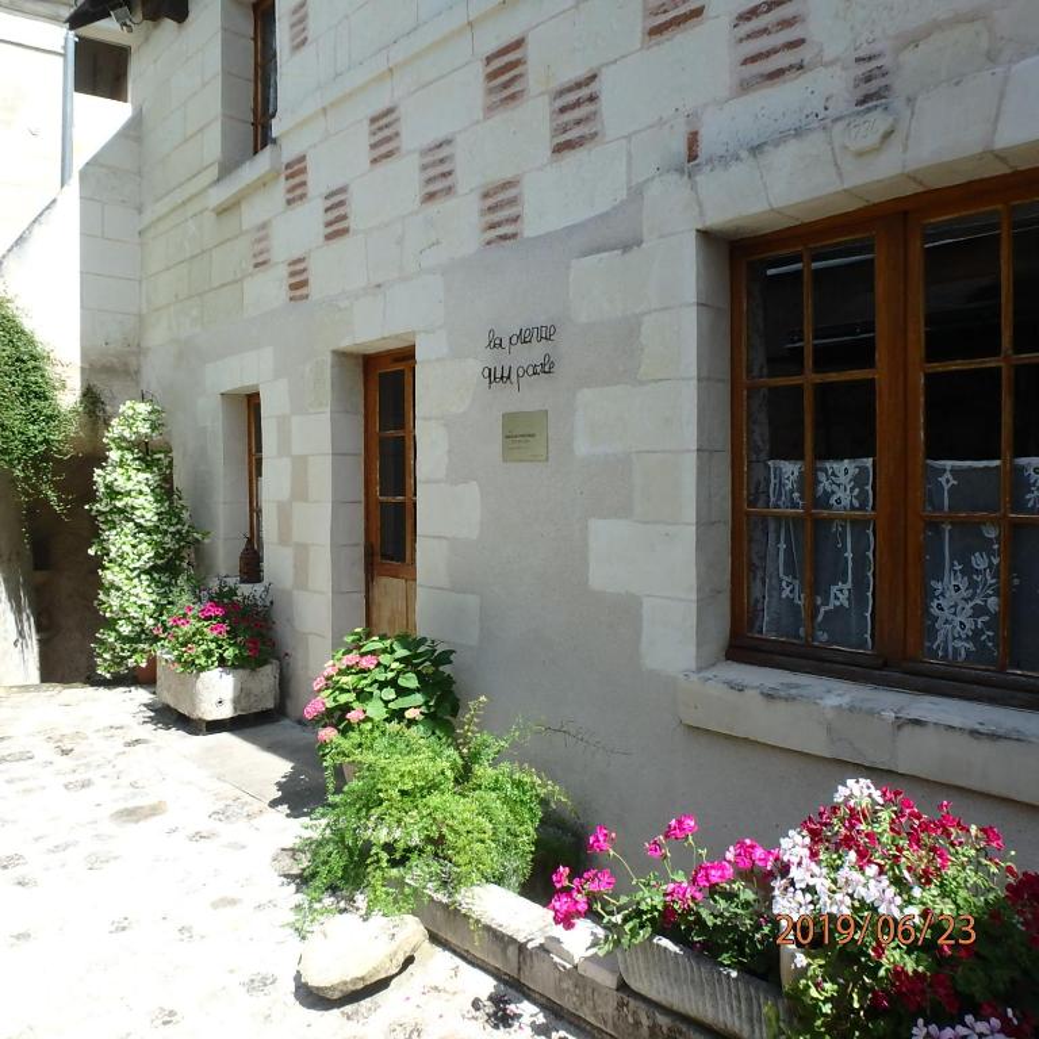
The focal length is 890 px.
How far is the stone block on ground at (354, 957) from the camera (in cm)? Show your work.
Opposite edges: (297, 980), (421, 922)
Physical span: about 41.9 cm
Apparent span = sqrt((421 - 297)^2 + (980 - 922)^2) = 137 px
Depth = focal length * physical span / apparent span = 890 * 41.9 / 137 = 272.2 cm
